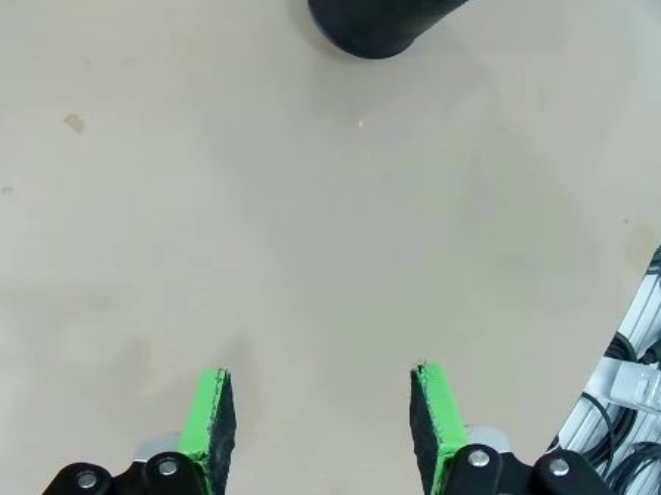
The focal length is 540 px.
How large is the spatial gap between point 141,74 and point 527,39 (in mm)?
279

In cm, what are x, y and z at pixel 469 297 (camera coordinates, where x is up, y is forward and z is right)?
(-3.4, 35.3, 9.4)

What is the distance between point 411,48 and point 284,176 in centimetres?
12.5

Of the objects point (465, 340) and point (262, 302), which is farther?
point (465, 340)

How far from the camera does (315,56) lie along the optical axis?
1.038 ft

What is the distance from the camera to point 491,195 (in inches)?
14.10

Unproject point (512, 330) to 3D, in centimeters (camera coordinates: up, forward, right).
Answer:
(-5.9, 36.6, 13.0)

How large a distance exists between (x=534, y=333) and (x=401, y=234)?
5.22 inches

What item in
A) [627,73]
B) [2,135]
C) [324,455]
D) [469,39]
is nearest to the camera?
[2,135]

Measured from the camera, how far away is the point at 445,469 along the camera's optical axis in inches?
4.39

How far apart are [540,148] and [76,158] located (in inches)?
12.37

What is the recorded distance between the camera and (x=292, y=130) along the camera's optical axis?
31.3 cm

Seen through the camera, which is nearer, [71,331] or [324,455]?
[71,331]

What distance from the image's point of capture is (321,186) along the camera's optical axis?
0.319 metres

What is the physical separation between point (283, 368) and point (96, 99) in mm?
191

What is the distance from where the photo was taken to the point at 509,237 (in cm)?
36.4

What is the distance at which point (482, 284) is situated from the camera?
356 mm

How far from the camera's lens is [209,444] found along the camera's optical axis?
0.372 ft

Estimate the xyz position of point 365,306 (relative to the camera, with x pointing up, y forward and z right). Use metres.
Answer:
(-0.036, 0.329, 0.022)

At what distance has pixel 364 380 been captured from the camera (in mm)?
330

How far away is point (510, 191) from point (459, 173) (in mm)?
45

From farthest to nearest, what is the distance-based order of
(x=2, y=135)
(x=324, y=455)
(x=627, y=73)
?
(x=627, y=73)
(x=324, y=455)
(x=2, y=135)

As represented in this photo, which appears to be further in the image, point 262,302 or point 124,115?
point 262,302
